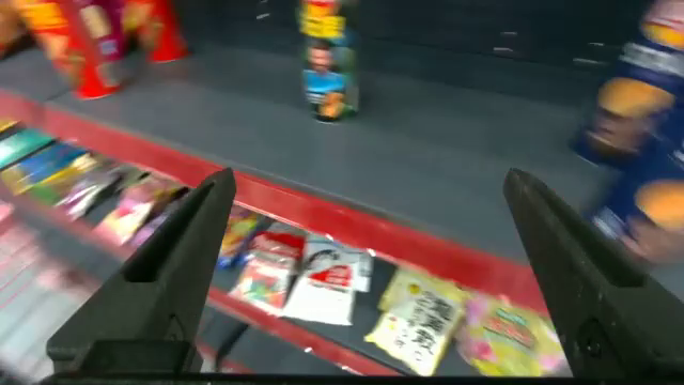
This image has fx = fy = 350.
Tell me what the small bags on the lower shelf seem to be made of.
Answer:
They seem to be made of thin, flexible plastic or foil packaging.
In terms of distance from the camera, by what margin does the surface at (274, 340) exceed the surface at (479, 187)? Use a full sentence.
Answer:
Subtracting the depth of the surface at (479, 187) from that of the surface at (274, 340) gives 0.698 m.
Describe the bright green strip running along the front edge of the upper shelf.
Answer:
The strip along the front edge of the upper shelf is actually red, not green.
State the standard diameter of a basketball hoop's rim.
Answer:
18 inches, about 46 cm
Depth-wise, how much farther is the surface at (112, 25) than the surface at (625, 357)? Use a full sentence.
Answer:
The offset in depth of the surface at (112, 25) relative to the surface at (625, 357) is 0.562 m.
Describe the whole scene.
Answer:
A gripper's two dark fingers reach in over what looks like a store shelf with red edging. The dark upper shelf holds a few colorful tube-shaped containers with a lot of empty space between them, while the lower one is lined with small, brightly colored packets. Much of the picture is blurred.
